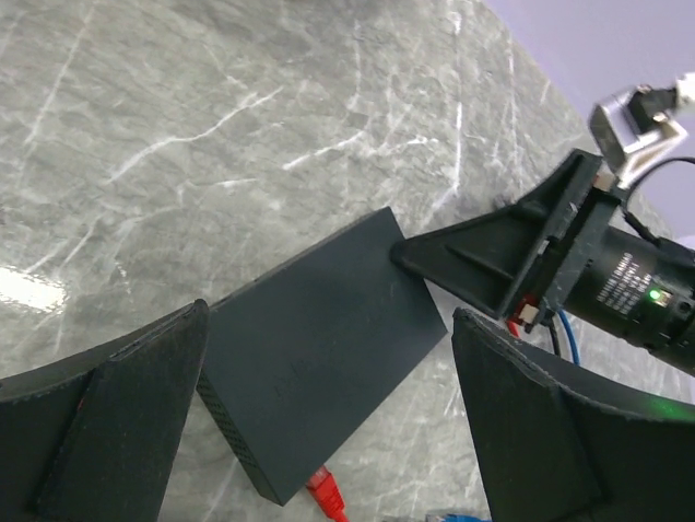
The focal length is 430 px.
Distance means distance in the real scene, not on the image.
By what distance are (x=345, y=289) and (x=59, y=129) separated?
0.163 m

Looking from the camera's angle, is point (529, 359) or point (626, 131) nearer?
point (529, 359)

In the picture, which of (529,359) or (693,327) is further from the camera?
(693,327)

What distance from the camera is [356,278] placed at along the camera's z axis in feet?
0.846

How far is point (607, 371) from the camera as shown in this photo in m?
0.513

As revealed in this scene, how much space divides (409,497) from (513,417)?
0.226 meters

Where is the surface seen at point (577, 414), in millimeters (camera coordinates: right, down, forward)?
(38, 25, 70)

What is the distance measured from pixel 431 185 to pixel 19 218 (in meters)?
0.283

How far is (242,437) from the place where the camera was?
197 millimetres

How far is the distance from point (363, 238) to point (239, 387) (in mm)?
117

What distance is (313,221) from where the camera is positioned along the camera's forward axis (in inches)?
10.94

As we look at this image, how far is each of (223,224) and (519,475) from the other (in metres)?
0.193

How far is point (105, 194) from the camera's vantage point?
20.3cm

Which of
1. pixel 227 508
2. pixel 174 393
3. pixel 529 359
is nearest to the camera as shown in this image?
pixel 529 359

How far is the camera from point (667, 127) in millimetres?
234

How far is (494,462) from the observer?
0.351ft

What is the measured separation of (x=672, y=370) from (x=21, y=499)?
2.704ft

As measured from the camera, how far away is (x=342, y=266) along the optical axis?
0.253 meters

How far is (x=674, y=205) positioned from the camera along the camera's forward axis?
753 millimetres

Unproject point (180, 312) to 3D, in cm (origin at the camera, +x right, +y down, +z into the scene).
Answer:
(-5.1, 1.6, 13.1)

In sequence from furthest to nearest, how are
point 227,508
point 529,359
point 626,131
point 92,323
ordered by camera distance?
point 626,131 > point 227,508 > point 92,323 > point 529,359

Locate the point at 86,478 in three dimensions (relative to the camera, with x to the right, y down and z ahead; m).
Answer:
(-0.050, 0.042, 0.081)

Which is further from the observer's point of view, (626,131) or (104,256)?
(626,131)
